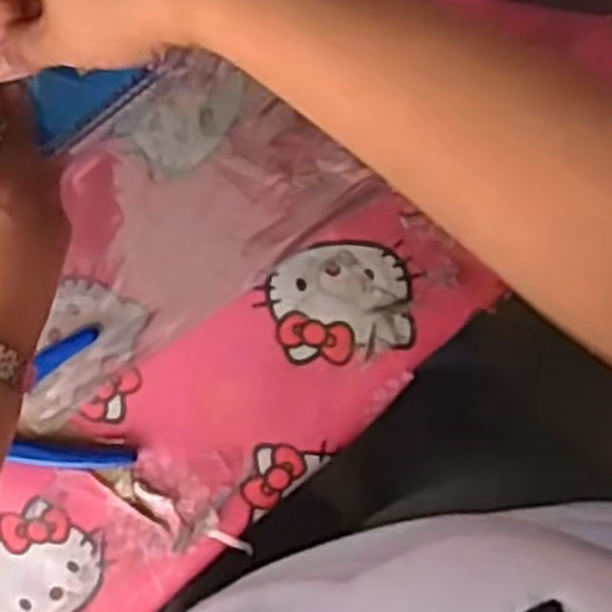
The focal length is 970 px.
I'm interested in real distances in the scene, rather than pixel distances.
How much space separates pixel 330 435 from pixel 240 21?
11.71 inches

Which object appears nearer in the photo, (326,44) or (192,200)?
(326,44)

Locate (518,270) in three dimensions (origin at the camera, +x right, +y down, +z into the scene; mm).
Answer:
(74, -14, 352)

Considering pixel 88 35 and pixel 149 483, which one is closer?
pixel 88 35

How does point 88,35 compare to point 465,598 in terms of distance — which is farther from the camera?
point 88,35

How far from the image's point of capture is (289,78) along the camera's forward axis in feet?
1.19

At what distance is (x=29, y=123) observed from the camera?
477mm

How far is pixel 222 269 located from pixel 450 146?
0.24m

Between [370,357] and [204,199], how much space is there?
0.13 meters

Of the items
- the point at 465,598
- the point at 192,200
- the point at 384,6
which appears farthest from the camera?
the point at 192,200

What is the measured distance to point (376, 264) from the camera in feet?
1.87

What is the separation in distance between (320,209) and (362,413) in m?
0.12

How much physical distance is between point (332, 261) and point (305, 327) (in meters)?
0.04

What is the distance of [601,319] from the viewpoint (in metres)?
0.34

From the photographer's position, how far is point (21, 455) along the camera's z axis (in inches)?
22.98

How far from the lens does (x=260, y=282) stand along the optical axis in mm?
572

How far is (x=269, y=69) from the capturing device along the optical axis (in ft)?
1.19

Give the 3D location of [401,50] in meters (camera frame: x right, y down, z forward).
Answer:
(0.035, -0.094, 0.351)

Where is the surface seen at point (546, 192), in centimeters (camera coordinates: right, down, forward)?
(8.1, -4.0, 33.6)

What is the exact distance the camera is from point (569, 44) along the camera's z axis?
54.7cm

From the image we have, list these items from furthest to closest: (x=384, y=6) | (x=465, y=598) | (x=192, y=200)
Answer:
(x=192, y=200), (x=384, y=6), (x=465, y=598)

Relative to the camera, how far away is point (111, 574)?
60.4cm

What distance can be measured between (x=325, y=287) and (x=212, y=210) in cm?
8.0
